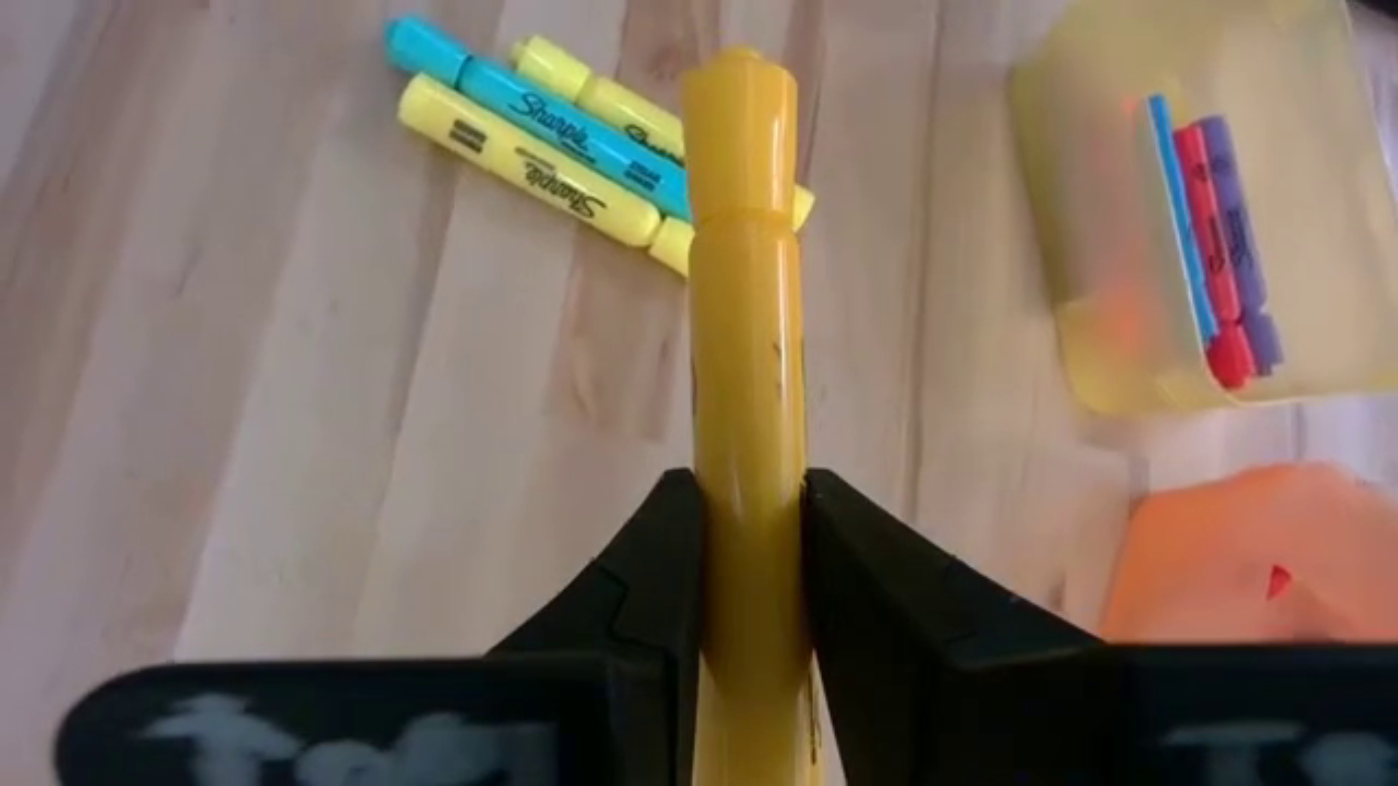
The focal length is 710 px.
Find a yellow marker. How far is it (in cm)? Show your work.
Pixel: (745, 328)
Endpoints: (693, 418), (804, 416)
Span in the image = sqrt((804 - 693)**2 + (418 - 416)**2) = 111 px
Physical span ~ 1.5 cm
Depth = focal length * physical span / span in the image = 710 * 1.5 / 111 = 9.6 cm
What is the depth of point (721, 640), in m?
0.092
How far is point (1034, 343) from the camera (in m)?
0.309
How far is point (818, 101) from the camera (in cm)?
30.0
